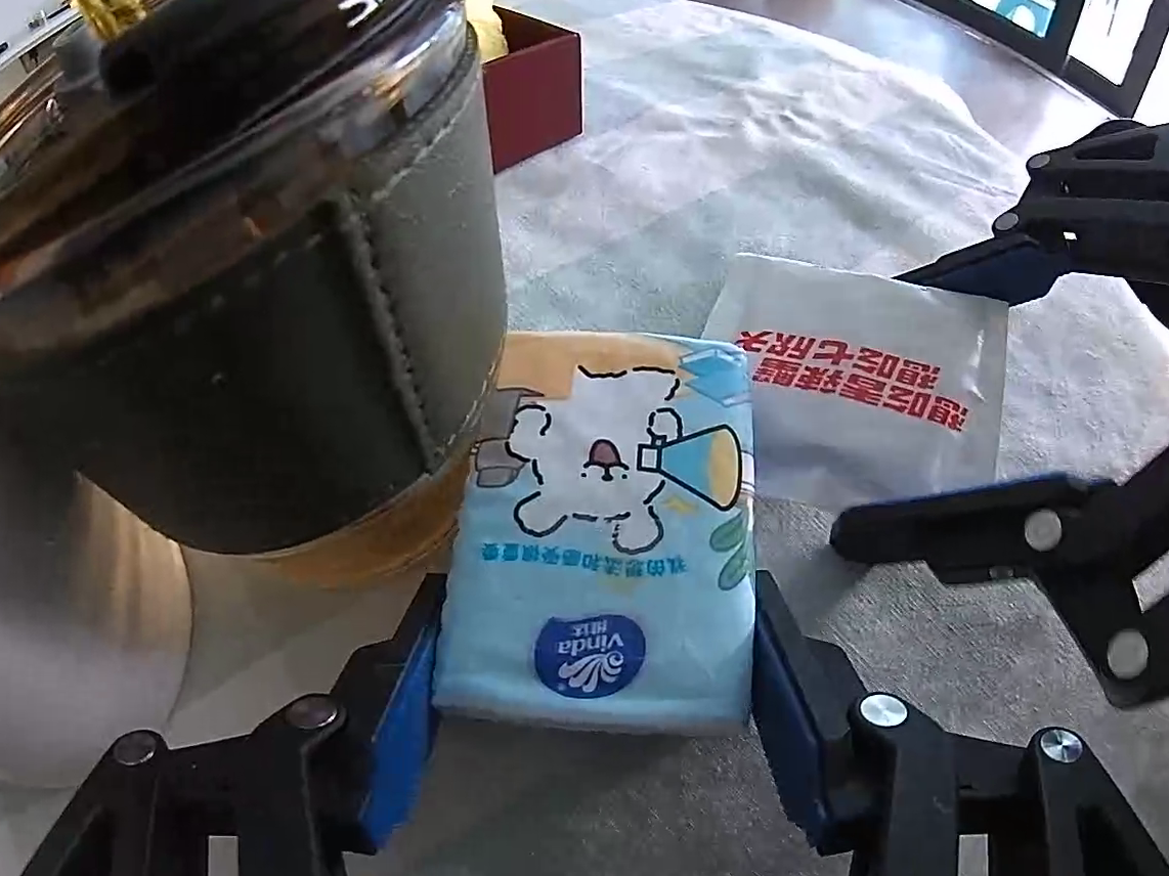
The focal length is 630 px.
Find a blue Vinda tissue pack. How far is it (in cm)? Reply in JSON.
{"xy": [599, 532], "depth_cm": 10.4}
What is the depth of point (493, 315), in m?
0.09
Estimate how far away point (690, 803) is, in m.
0.10
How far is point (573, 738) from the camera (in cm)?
10.9
